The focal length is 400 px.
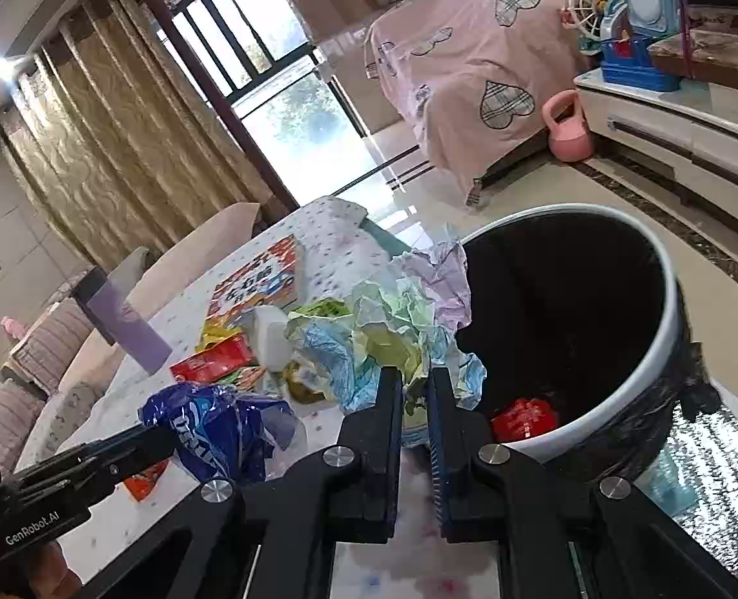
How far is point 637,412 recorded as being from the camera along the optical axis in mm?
152

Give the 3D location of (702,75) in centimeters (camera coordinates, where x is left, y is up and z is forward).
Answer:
(-66.3, 44.8, 48.9)

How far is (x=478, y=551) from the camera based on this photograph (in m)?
0.172

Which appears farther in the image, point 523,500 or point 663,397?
point 663,397

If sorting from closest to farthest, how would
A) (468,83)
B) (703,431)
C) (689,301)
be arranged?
(703,431) → (689,301) → (468,83)

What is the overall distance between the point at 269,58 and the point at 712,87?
3683 mm

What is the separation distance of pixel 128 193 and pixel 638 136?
2.753 metres

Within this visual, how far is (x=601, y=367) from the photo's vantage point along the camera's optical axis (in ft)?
0.976

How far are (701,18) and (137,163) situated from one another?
2831mm

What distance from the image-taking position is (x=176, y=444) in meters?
0.176

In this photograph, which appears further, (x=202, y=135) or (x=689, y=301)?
(x=202, y=135)

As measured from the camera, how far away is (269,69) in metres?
3.263

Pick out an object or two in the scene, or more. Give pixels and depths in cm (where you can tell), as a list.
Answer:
- blue wrapper [219,425]
- bin [669,324]: 15.2 cm
- red wrapper [524,418]

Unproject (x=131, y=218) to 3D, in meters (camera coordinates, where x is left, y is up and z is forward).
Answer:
(1.640, 0.521, 2.327)

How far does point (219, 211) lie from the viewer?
7.717ft

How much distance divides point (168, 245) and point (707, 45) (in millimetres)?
2891

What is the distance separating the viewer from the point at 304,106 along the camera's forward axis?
11.244 ft

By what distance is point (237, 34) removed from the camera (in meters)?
3.028
